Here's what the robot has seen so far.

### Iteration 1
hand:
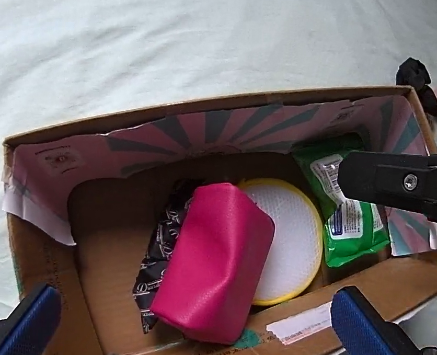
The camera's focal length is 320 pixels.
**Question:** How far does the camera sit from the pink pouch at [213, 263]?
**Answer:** The pink pouch at [213, 263] lies at roughly 0.202 metres from the camera.

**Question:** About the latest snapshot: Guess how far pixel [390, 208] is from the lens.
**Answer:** The distance from the camera to pixel [390, 208] comes out to 0.285 metres.

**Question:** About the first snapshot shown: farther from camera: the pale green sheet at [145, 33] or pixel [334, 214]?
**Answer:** In terms of distance to the camera, between the pale green sheet at [145, 33] and pixel [334, 214] the larger belongs to the pale green sheet at [145, 33].


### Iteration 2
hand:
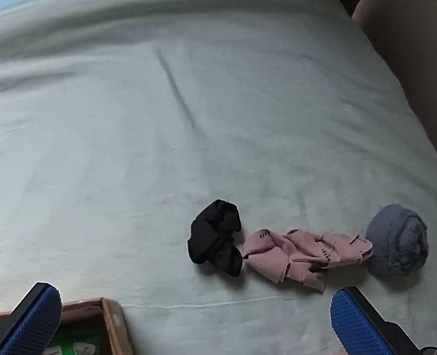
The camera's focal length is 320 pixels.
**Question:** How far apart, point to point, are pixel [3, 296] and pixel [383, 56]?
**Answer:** The distance separating pixel [3, 296] and pixel [383, 56] is roughly 0.942 metres.

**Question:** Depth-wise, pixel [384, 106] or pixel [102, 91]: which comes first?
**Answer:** Pixel [384, 106] and pixel [102, 91] differ in depth, and the closer of them is pixel [102, 91].

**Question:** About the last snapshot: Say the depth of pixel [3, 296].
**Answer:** The z-distance from the camera to pixel [3, 296] is 0.297 metres.

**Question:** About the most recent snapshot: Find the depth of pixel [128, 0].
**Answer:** The depth of pixel [128, 0] is 0.481 metres.

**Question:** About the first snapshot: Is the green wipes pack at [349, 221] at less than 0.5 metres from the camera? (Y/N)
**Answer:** Y

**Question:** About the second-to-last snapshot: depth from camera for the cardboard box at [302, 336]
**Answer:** The z-distance from the camera to the cardboard box at [302, 336] is 0.194 metres.

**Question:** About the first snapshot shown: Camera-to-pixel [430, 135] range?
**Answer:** From the lens, pixel [430, 135] is about 0.228 metres away.

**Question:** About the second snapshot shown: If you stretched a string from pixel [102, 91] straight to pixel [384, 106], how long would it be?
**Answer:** Taking depth into account, pixel [102, 91] and pixel [384, 106] are 0.494 metres apart.

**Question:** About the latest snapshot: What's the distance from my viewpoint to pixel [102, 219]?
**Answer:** The distance from the camera to pixel [102, 219] is 0.363 metres.

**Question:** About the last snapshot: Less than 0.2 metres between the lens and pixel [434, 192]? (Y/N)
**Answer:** N

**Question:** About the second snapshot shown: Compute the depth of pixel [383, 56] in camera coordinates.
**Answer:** The z-distance from the camera to pixel [383, 56] is 0.740 metres.

